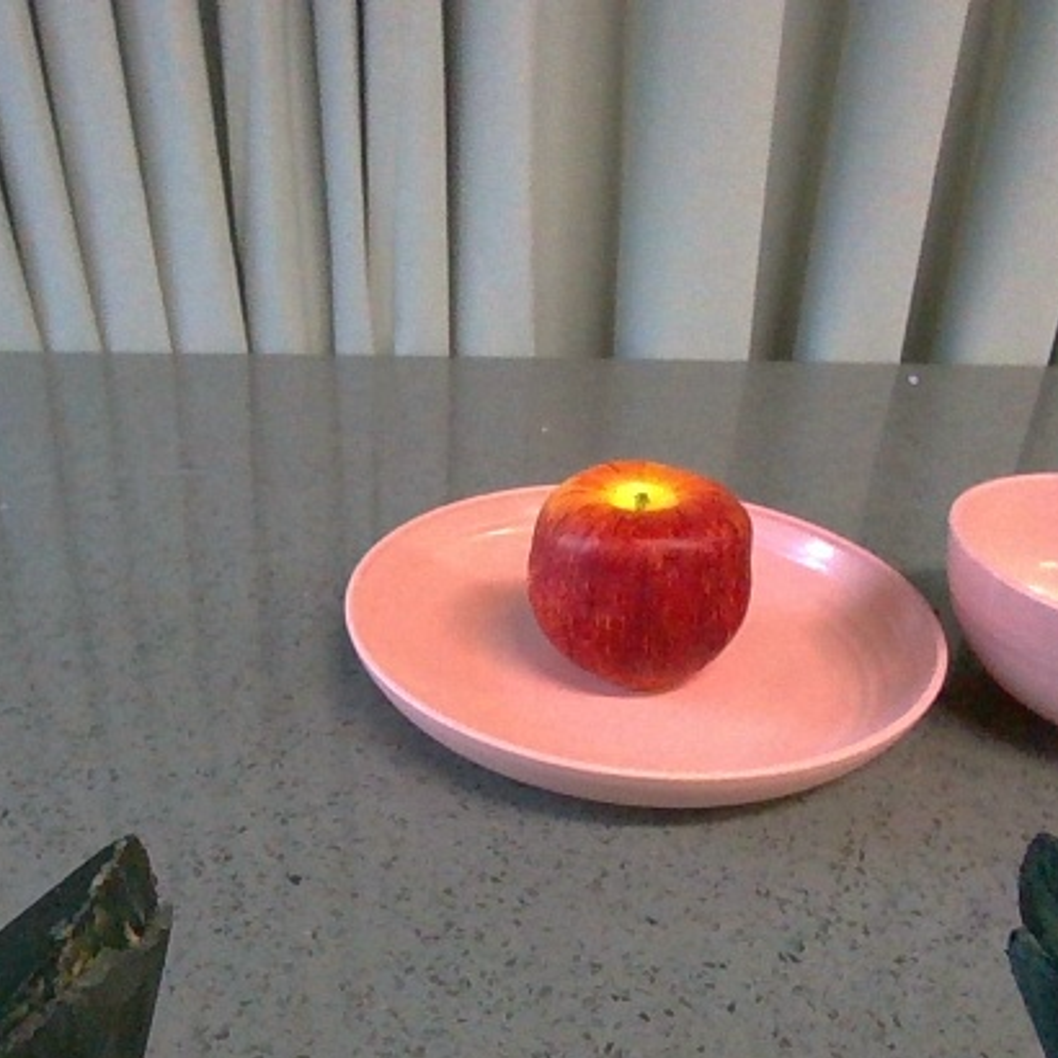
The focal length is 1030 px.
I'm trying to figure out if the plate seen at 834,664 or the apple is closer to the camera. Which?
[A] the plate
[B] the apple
[B]
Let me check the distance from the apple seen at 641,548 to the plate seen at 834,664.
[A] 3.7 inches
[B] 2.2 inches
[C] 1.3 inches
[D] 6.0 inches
[A]
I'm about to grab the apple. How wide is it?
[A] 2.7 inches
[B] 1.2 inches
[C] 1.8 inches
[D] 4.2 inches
[A]
